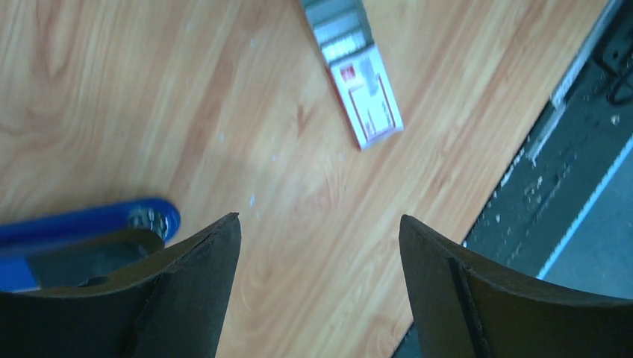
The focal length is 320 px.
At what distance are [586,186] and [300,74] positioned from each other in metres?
0.325

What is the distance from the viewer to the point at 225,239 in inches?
4.84

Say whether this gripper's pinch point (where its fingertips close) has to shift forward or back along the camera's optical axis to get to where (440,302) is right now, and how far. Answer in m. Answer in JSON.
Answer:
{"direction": "back", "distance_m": 0.053}

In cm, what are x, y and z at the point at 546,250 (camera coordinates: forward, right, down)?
(35.6, 24.9, 7.7)

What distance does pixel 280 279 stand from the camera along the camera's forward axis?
0.933ft

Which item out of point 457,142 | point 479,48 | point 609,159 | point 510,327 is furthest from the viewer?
point 609,159

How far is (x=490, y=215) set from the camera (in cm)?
32.3

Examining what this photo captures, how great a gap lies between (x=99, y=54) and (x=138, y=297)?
19.6cm

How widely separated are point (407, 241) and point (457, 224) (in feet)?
0.686

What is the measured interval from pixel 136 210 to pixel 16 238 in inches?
2.86

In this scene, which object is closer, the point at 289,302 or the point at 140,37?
the point at 140,37

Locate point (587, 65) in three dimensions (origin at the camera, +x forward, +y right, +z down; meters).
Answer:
(0.295, 0.245, -0.108)

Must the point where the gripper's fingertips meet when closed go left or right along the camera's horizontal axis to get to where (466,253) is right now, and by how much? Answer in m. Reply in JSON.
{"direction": "right", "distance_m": 0.046}

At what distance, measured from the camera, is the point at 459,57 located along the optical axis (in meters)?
0.261

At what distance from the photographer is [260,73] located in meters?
0.226

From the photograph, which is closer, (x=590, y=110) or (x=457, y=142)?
(x=457, y=142)

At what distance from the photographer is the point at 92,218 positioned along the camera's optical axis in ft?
0.717

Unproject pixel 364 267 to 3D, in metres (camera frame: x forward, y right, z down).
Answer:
(0.305, 0.040, 0.080)

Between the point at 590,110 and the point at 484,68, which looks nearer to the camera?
the point at 484,68

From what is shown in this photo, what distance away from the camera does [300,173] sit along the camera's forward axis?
25.8 centimetres

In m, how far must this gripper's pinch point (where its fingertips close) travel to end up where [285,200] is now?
0.116

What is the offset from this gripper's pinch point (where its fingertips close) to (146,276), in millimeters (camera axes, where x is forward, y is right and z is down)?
(-73, -41, 5)

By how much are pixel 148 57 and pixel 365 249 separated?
8.93 inches

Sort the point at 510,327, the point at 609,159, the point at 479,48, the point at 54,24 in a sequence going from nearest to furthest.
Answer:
the point at 510,327
the point at 54,24
the point at 479,48
the point at 609,159

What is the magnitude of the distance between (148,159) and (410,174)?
0.208 m

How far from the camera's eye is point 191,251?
0.313 feet

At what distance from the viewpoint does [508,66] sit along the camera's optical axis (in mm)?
276
